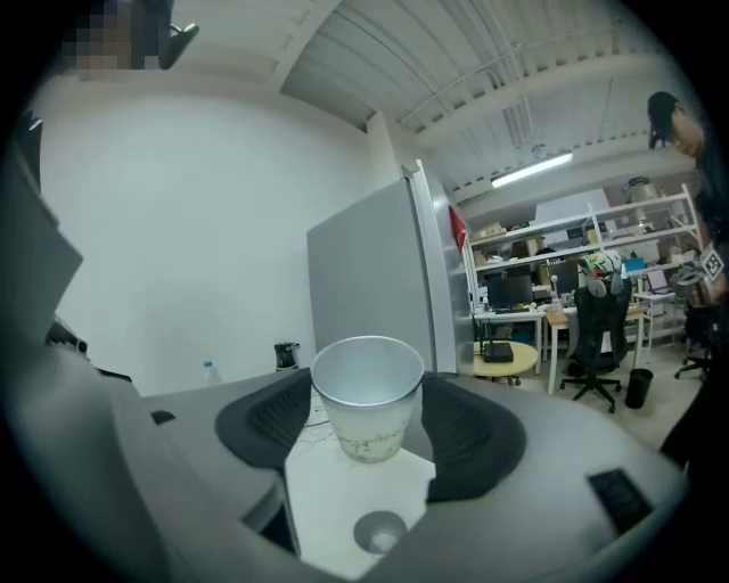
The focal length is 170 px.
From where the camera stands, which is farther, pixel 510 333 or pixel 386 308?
pixel 510 333

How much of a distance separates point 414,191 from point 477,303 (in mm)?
2678

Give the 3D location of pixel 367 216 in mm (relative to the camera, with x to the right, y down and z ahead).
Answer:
(4, -231, 527)

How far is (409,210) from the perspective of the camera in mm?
437

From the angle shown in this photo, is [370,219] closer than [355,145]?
Yes

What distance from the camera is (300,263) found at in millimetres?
823

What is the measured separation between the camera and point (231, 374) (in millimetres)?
547

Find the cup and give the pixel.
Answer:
(368, 394)

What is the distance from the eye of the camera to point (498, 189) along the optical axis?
2493 mm

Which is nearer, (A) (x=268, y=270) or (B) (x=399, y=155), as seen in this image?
(A) (x=268, y=270)

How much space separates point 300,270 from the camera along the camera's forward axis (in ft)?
2.682

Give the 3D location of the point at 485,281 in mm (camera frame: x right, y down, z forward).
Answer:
(2009, -114, 2535)

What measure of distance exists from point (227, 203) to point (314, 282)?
56.7cm

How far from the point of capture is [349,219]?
57.7 centimetres

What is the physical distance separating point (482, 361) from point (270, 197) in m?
1.515

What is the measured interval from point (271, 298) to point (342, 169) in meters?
1.034

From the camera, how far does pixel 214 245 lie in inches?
22.48

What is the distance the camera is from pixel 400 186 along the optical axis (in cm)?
45.1
